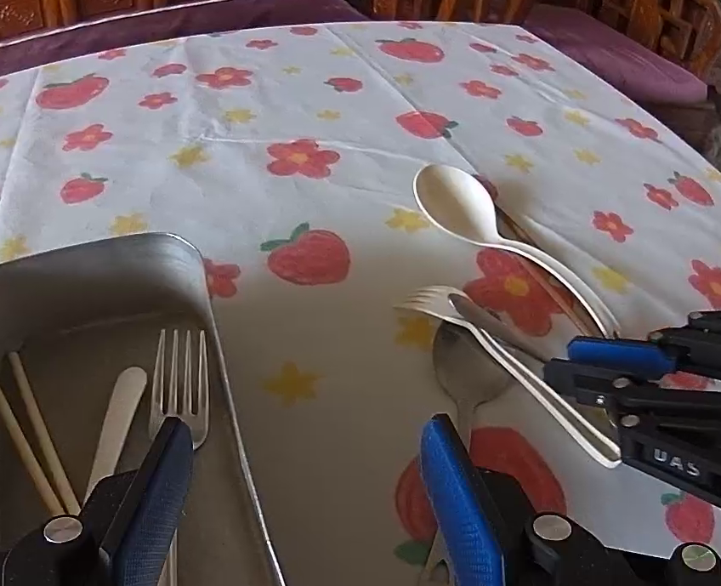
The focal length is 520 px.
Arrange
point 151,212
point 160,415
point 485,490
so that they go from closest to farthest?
point 485,490
point 160,415
point 151,212

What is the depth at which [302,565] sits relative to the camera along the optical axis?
0.18m

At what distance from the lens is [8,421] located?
18.9cm

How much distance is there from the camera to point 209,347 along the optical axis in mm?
246

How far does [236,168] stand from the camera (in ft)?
1.19

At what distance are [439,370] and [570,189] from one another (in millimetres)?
222

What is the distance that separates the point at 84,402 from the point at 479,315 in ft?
0.65

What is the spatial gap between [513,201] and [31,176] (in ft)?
1.21

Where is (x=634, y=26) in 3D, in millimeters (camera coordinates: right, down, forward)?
(801, -750, 1205)

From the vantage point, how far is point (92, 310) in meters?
0.24

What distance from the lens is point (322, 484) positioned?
210mm

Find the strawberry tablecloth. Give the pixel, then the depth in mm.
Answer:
(157, 118), 408 mm

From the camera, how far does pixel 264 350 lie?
0.26 m

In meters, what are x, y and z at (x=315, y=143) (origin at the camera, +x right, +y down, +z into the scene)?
(-0.033, -0.116, 0.394)

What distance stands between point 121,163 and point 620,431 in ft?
1.20

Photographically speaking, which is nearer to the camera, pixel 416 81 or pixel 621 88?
pixel 416 81

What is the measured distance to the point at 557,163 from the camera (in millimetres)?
417

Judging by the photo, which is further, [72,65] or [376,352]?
[72,65]

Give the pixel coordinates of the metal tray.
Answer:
(257, 538)
